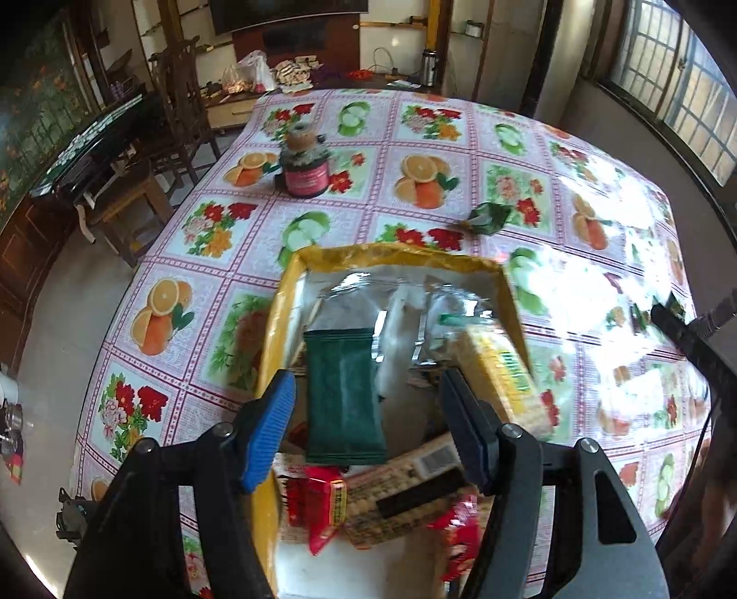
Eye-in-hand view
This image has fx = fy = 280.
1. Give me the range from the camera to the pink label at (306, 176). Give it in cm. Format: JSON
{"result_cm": 28.9}
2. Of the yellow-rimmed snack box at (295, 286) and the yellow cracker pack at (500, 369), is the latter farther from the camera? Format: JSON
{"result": false}
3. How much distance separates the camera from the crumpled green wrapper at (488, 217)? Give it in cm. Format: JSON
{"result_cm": 25.6}
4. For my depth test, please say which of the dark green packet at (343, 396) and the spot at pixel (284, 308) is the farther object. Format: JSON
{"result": "spot at pixel (284, 308)"}
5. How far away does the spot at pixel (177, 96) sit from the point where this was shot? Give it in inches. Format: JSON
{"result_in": 33.1}
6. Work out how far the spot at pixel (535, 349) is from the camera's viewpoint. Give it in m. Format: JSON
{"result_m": 0.225}
